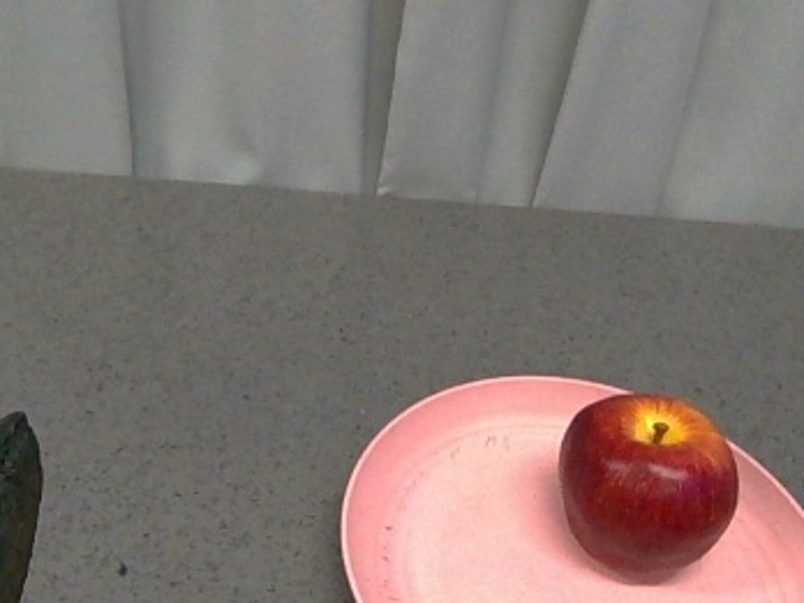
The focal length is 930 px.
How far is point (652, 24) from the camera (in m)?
0.65
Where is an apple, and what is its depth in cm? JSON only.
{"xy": [648, 472], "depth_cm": 39.8}
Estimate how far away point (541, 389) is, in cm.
51.0
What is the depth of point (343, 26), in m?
0.67
